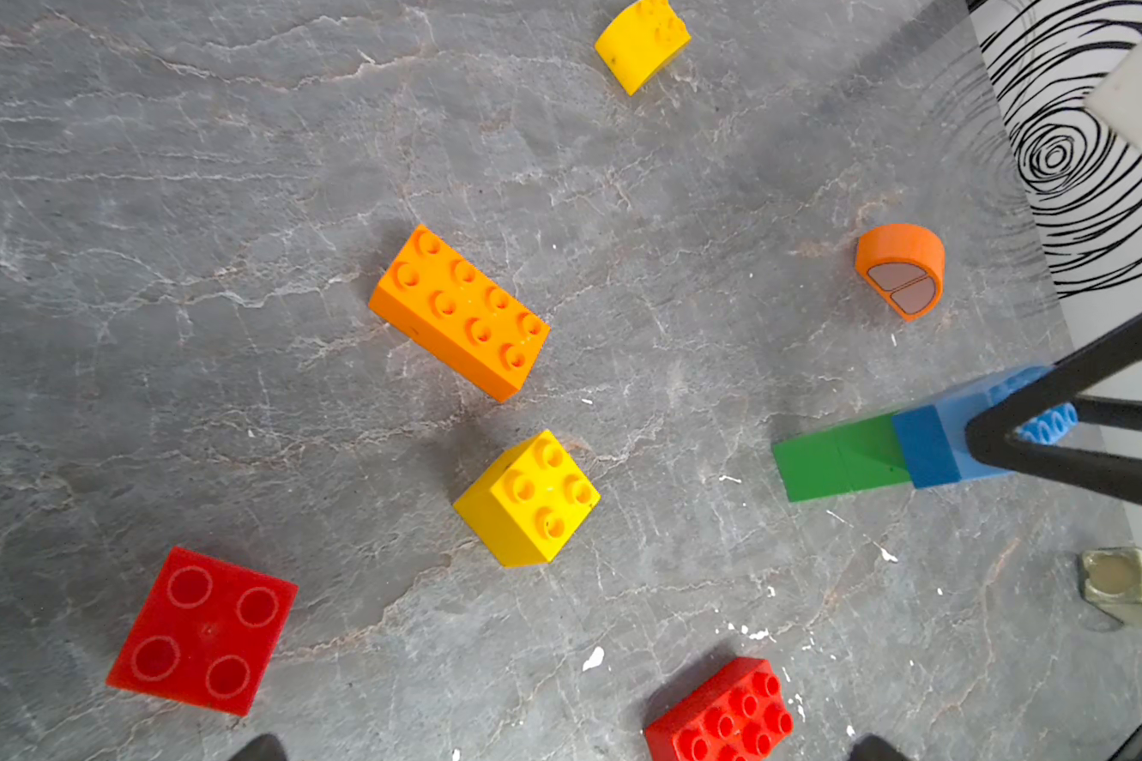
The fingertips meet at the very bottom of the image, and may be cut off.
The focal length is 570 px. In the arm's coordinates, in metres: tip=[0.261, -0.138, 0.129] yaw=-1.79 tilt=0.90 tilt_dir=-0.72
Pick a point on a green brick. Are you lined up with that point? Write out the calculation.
Green brick: pixel (842, 460)
Going straight down, the gripper lands at: (386, 681)
Offset right in the image ≈ 0.204 m
Offset up in the image ≈ 0.088 m
Image right, in the arm's axes = (cos(yaw), sin(yaw)) = (cos(-1.79), sin(-1.79)) = (-0.217, -0.976)
Image up, in the arm's axes = (-sin(yaw), cos(yaw)) = (0.976, -0.217)
Move = offset right × image right + offset up × image up = 0.204 × (-0.217, -0.976) + 0.088 × (0.976, -0.217) = (0.042, -0.218) m
New position = tip + move = (0.261, -0.138) + (0.042, -0.218) = (0.303, -0.356) m
Distance to move = √(0.042² + (-0.218)²) = 0.222 m
Lined up (within 0.02 m)? 0.222 ≥ 0.02, so no
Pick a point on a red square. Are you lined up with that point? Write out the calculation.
Red square: pixel (201, 643)
Going straight down, the gripper lands at: (386, 681)
Offset right in the image ≈ -0.056 m
Offset up in the image ≈ 0.015 m
Image right, in the arm's axes = (cos(yaw), sin(yaw)) = (cos(-1.79), sin(-1.79)) = (-0.217, -0.976)
Image up, in the arm's axes = (-sin(yaw), cos(yaw)) = (0.976, -0.217)
Move = offset right × image right + offset up × image up = -0.056 × (-0.217, -0.976) + 0.015 × (0.976, -0.217) = (0.027, 0.051) m
New position = tip + move = (0.261, -0.138) + (0.027, 0.051) = (0.288, -0.087) m
Distance to move = √(0.027² + 0.051²) = 0.058 m
Lined up (within 0.02 m)? 0.058 ≥ 0.02, so no
